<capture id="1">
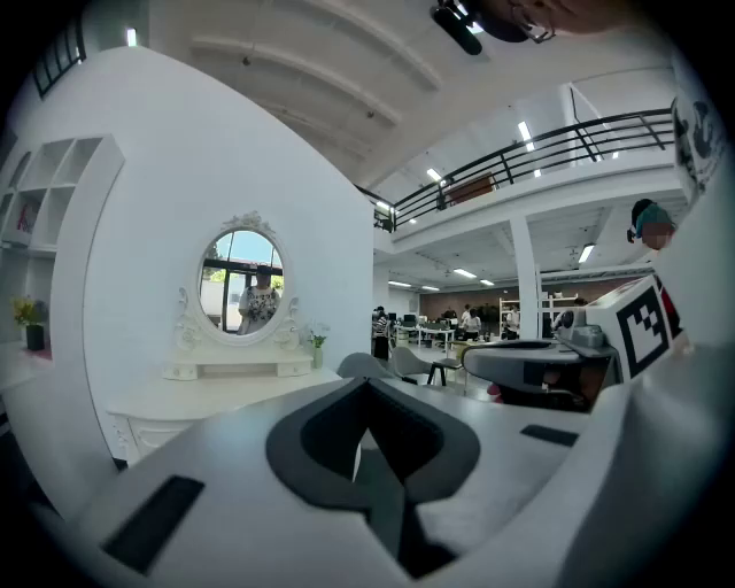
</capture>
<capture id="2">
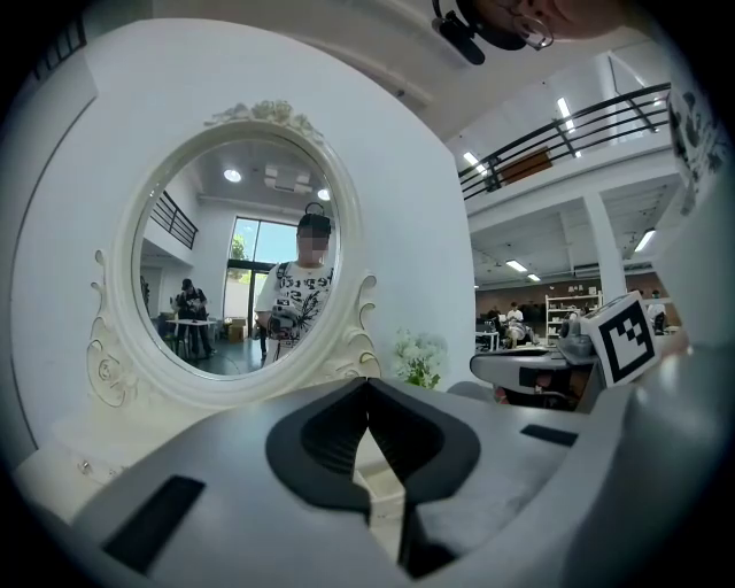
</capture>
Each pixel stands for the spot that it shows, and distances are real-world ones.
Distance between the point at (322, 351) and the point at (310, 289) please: about 0.13 m
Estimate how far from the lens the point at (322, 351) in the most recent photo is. about 0.32 m
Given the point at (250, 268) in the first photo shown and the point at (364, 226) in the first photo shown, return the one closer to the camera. the point at (250, 268) in the first photo shown
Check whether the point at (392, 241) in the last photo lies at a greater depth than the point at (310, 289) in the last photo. yes
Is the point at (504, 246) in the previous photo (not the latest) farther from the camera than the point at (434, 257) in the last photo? yes
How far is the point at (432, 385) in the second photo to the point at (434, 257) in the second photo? about 0.42 m
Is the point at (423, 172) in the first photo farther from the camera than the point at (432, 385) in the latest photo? yes
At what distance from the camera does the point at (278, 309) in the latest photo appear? about 0.33 m
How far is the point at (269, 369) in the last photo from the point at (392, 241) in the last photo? about 0.43 m
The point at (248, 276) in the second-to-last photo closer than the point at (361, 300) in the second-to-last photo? yes
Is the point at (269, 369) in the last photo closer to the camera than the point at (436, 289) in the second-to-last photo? yes
